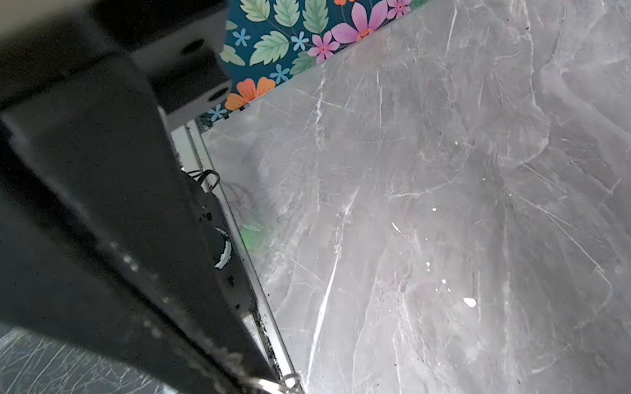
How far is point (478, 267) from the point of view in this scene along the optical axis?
1.303 ft

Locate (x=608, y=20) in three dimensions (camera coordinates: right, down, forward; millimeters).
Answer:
(452, -260, 523)

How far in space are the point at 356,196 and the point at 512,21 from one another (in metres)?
0.392

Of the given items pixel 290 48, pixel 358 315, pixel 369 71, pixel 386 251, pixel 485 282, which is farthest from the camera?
pixel 290 48

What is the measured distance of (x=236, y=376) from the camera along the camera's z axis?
9.7 centimetres

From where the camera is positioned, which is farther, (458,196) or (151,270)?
(458,196)

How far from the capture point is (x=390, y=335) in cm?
39.6

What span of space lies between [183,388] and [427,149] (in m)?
0.471

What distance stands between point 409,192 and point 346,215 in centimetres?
8.6

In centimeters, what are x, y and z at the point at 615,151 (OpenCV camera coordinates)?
(36.3, -5.3, 40.5)

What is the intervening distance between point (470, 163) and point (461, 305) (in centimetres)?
18.0

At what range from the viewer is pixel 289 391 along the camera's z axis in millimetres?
100

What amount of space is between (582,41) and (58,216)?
26.18 inches

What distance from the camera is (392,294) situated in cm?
42.1

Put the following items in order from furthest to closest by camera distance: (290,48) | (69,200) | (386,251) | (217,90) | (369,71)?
(290,48) → (369,71) → (386,251) → (217,90) → (69,200)

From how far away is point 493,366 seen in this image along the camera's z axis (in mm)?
340

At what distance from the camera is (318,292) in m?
0.458

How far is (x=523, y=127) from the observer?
47.4 cm

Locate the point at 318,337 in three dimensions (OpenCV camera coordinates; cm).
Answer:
(0.8, 14.3, 42.9)

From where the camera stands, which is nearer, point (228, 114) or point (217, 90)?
point (217, 90)

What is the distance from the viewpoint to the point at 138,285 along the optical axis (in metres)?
0.083

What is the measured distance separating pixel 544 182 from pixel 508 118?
0.370 ft

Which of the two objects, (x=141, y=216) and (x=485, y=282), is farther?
(x=485, y=282)
